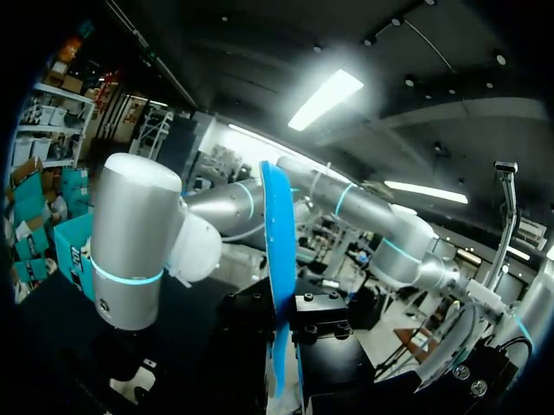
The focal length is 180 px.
Depth of the surface at (157, 134) from the viewer?
about 3.48 m
Depth of the surface at (170, 279) from the viewer?
about 0.59 m
Depth of the surface at (258, 150) from the viewer?
about 4.84 m
